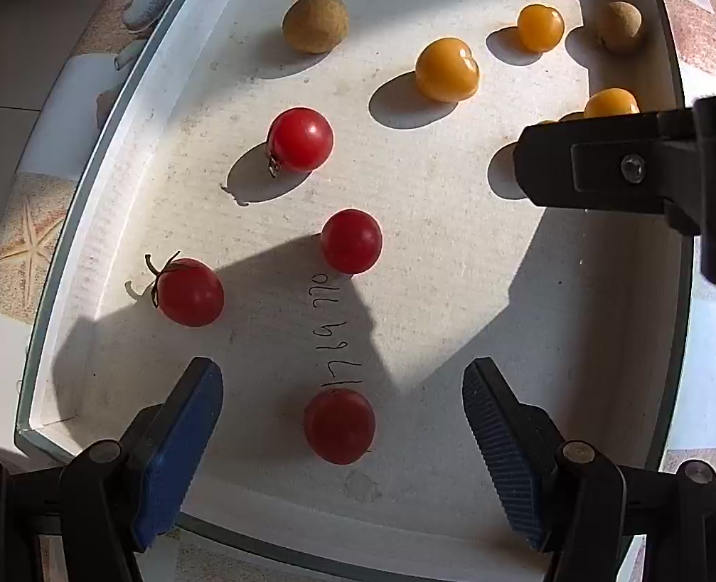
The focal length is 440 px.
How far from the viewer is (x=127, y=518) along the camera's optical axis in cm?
6.1

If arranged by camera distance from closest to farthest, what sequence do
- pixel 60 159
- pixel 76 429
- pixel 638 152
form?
pixel 638 152 < pixel 76 429 < pixel 60 159

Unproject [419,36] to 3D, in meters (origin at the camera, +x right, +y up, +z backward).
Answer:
(0.027, 0.108, -0.165)

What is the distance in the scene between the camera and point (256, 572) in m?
0.139

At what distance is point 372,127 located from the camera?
0.158 meters

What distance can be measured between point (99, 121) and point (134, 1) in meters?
0.075

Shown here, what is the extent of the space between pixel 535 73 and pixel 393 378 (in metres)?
0.140

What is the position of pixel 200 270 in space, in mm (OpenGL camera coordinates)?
(-51, 6, -136)

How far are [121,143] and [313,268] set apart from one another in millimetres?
85

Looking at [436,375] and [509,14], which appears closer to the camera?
[436,375]

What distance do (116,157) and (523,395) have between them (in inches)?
6.69

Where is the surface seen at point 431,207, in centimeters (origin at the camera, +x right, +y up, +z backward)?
(2.7, 3.0, -15.4)

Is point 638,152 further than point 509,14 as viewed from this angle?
No

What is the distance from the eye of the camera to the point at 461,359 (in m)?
0.148

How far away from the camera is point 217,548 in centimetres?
14.0

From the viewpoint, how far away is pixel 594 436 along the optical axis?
14.5 cm

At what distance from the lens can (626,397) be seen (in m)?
0.139

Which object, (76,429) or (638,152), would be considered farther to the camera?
(76,429)

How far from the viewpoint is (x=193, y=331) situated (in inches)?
5.87

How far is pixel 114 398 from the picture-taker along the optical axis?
0.481ft

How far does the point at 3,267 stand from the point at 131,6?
0.477 ft

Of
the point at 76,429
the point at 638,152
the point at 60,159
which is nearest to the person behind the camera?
the point at 638,152

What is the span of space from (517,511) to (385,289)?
0.294 ft
